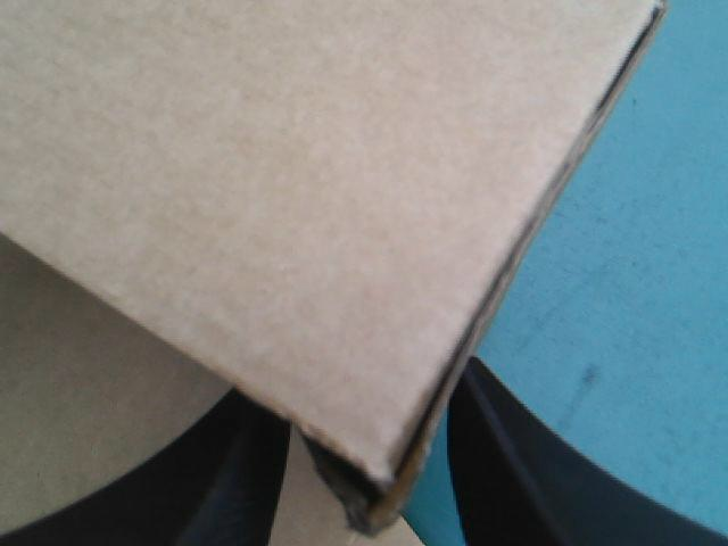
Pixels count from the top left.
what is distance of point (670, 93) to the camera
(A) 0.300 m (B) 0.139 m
A

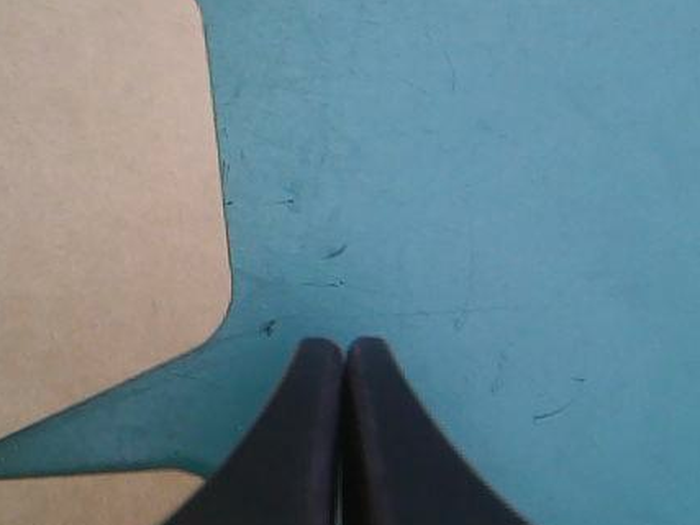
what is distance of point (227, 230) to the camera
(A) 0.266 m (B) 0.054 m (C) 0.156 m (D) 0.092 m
A

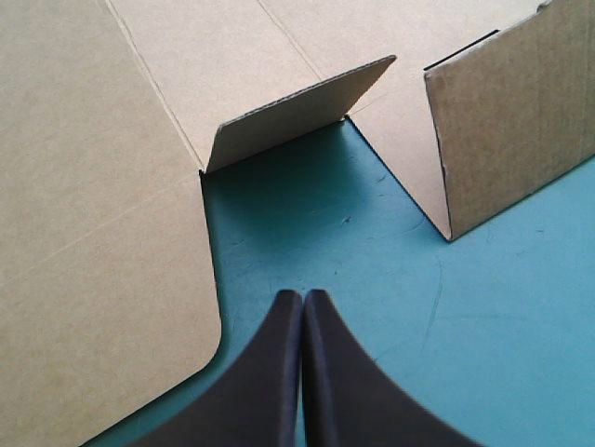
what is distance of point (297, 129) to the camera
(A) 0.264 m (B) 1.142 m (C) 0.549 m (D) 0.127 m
A

